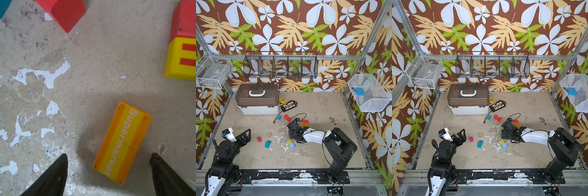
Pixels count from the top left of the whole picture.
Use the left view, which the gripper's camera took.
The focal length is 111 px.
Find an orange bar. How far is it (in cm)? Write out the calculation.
Pixel: (122, 142)
Edge pixels: (107, 176), (136, 108)
Apparent size = √((136 − 107)² + (176 − 108)²) = 74 px
True size ≈ 5.8 cm
Depth = focal length × true size / apparent size = 111 × 5.8 / 74 = 8.7 cm
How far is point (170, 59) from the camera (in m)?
0.091
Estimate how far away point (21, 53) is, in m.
0.121
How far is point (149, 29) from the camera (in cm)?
10.5
